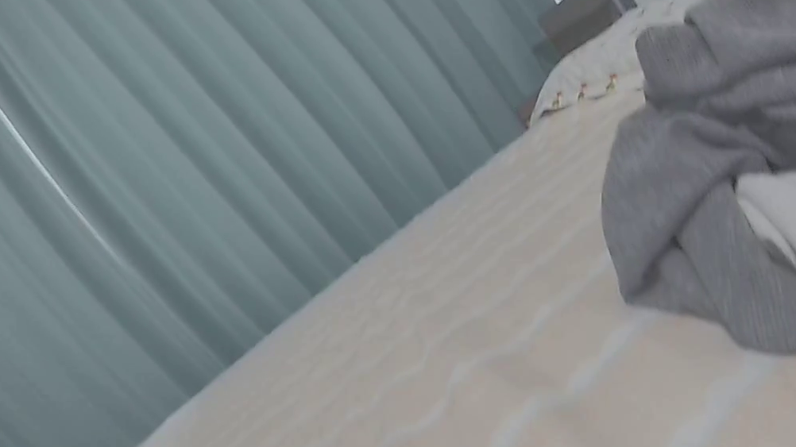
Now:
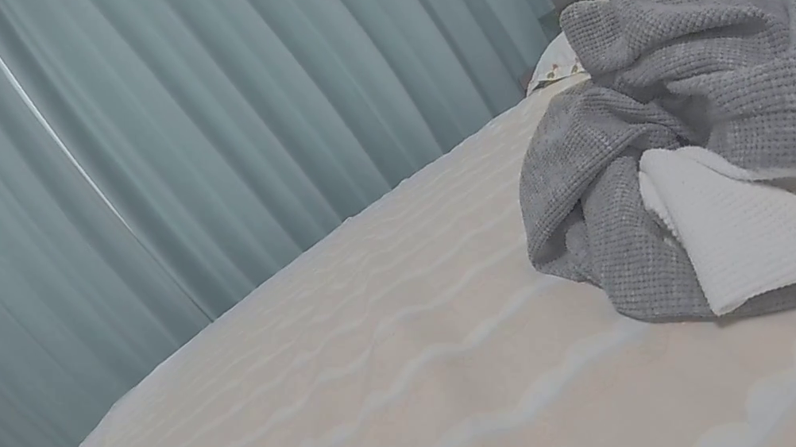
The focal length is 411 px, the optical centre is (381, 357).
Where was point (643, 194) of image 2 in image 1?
[752, 223]
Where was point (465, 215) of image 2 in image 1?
[510, 248]
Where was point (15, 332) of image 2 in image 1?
[17, 386]
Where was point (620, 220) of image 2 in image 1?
[738, 250]
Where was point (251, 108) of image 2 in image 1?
[252, 151]
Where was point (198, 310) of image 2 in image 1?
[207, 359]
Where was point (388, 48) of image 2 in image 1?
[387, 84]
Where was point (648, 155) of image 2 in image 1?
[746, 181]
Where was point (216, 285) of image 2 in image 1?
[223, 332]
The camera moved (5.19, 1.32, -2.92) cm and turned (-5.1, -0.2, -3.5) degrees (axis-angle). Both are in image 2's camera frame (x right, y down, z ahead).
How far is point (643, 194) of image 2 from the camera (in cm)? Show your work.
Match in image 1: (752, 223)
Lens distortion: too large to triangulate
Depth by eye ~ 16.5 cm
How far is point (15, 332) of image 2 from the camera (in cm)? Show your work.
Match in image 1: (17, 386)
Lens distortion: too large to triangulate
Depth by eye ~ 136.6 cm
